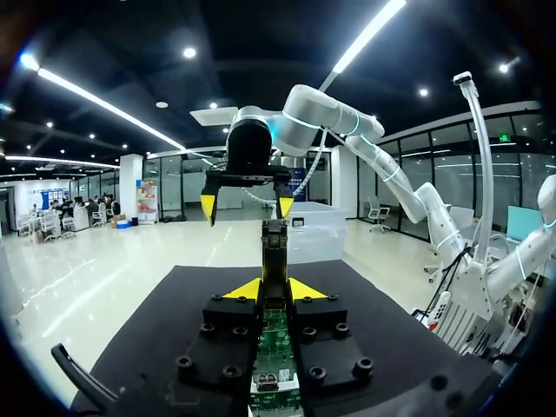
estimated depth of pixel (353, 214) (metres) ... 5.6
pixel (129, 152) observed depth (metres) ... 4.3
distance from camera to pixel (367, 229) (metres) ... 4.6
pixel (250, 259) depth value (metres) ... 2.7
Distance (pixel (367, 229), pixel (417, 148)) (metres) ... 2.6
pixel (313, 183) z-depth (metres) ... 5.7
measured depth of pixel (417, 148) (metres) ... 3.2
